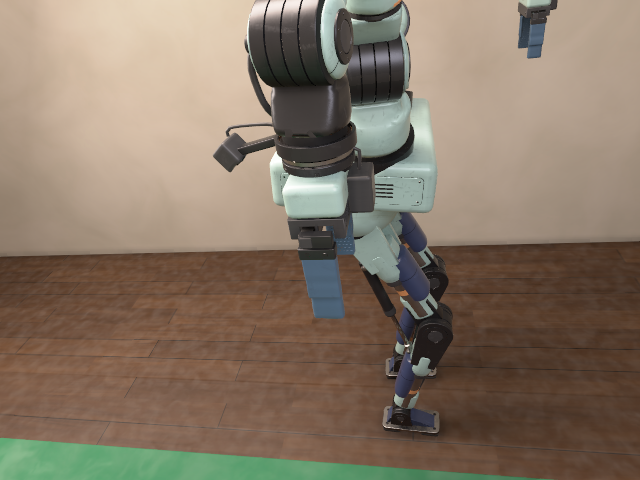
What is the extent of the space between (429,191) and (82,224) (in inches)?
80.50

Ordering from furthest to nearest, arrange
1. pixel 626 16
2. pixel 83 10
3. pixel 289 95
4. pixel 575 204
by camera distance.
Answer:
pixel 575 204 → pixel 83 10 → pixel 626 16 → pixel 289 95

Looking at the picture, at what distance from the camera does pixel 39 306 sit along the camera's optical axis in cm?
207.8

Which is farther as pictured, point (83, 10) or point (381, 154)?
point (83, 10)

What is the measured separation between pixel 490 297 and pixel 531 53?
37.64 inches

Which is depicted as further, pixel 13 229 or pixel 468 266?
pixel 13 229

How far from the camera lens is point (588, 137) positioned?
1.657 meters

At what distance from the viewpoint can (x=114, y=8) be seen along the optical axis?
1.658m

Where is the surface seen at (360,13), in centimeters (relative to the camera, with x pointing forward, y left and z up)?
(59.4, -5.3, 29.8)

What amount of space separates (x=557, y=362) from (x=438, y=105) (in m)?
0.973

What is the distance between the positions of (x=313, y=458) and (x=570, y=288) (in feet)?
3.716

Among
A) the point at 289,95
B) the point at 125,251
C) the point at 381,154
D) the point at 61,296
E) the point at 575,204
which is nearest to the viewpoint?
the point at 289,95

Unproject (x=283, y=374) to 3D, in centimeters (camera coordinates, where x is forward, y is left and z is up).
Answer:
(155.0, 12.5, -46.2)

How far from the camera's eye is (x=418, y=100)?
3.432 feet

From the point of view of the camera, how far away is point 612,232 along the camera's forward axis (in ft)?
6.097

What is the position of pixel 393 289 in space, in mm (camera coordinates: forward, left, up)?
(1831, -298, -201)

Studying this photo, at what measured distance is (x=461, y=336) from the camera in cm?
157.8

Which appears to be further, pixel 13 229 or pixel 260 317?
pixel 13 229

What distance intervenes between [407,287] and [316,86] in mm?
720

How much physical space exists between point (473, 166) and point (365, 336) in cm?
79.4

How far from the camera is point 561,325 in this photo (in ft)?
5.105

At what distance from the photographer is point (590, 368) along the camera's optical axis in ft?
4.592

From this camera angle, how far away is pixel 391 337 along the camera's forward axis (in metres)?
1.620
